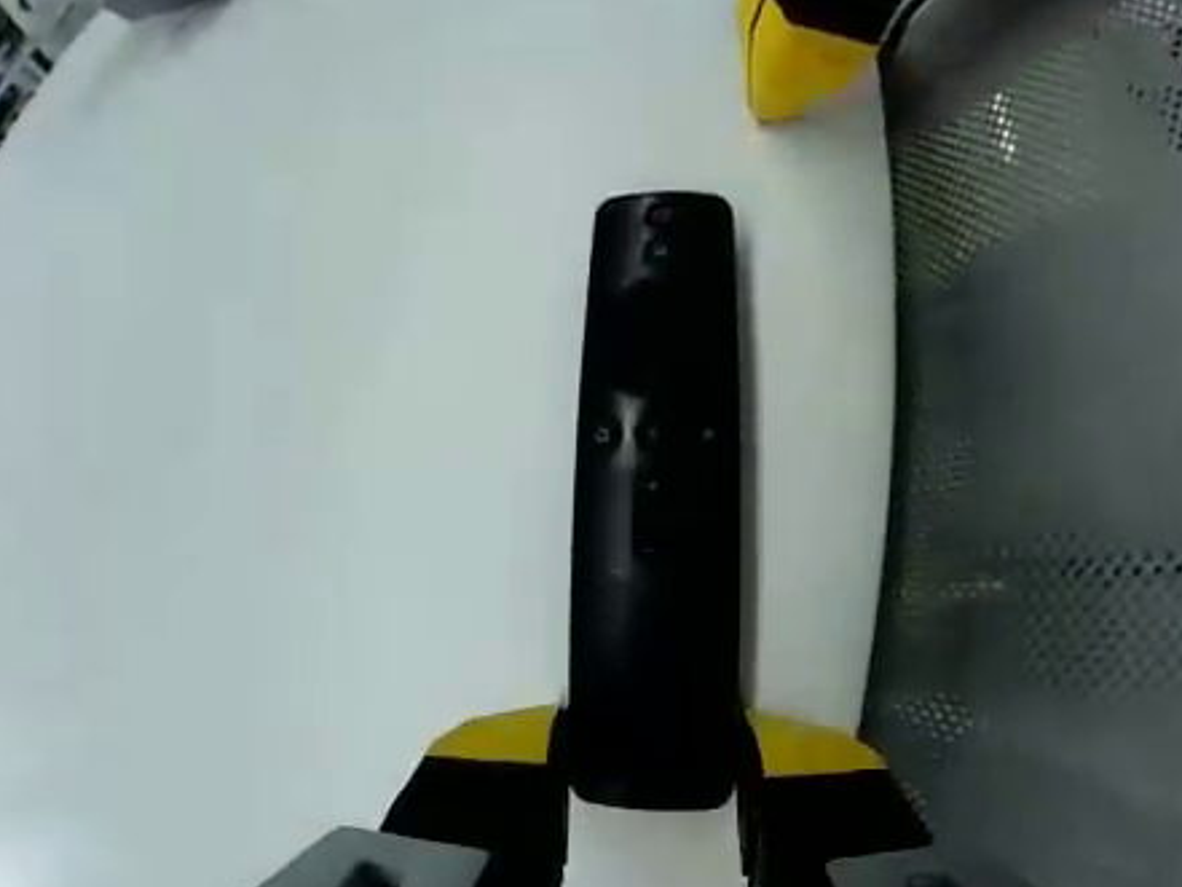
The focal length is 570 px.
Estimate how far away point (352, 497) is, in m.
0.136
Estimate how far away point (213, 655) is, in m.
0.125
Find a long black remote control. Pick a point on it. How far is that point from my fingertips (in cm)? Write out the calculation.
Where the fingertips would meet: pixel (650, 648), depth: about 12.4 cm
Long black remote control: pixel (652, 724), depth: about 9.8 cm
Ahead = object depth - fingertip depth = 9.8 - 12.4 = -2.6 cm
Right of the fingertips: about 0.1 cm
Down from the fingertips: about 0.6 cm
Total distance = sqrt(ahead^2 + right^2 + down^2) = sqrt((-2.6)^2 + 0.1^2 + 0.6^2) = 2.7 cm
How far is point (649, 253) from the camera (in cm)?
11.8
